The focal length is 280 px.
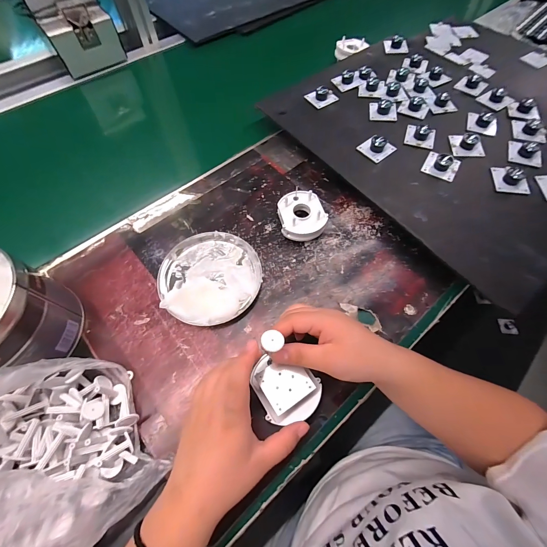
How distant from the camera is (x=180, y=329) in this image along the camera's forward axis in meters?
0.33

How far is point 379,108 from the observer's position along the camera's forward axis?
1.482 feet

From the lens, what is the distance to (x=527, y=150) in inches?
15.67

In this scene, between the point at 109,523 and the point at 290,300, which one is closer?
the point at 109,523

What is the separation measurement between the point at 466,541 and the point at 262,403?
0.17m

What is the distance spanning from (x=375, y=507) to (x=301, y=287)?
9.04 inches

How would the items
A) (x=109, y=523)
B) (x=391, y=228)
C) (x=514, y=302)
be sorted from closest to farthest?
(x=109, y=523)
(x=514, y=302)
(x=391, y=228)

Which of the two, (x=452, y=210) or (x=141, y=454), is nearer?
(x=141, y=454)

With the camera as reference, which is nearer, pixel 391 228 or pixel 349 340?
pixel 349 340

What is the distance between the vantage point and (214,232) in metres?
0.38

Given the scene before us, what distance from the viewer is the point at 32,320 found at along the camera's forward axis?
0.894 feet

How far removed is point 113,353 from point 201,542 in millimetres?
203

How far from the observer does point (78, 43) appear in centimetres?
54.2

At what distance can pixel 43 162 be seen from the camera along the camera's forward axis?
666 mm

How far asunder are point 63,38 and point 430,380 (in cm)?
81.4

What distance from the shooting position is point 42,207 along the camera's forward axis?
728mm

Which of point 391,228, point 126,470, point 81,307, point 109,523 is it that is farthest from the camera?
point 391,228

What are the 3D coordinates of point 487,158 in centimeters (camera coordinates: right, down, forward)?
(31.5, -16.9, 40.6)

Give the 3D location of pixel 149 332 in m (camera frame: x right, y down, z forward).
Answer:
(-0.148, 0.071, 0.330)

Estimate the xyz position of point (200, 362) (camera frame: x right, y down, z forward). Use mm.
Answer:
(-84, 101, 314)

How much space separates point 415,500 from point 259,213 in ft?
1.18

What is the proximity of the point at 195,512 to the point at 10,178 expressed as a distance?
0.81 meters

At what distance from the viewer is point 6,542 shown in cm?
20.1
